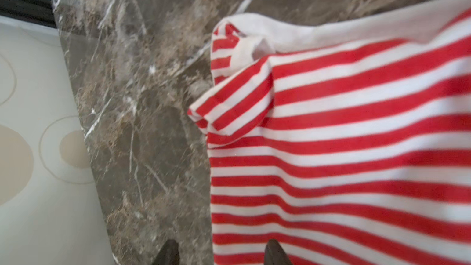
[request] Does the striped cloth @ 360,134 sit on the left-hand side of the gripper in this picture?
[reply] No.
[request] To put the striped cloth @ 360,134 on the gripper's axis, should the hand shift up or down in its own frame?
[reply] Up.
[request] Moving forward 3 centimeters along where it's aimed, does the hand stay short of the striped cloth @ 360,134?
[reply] No.
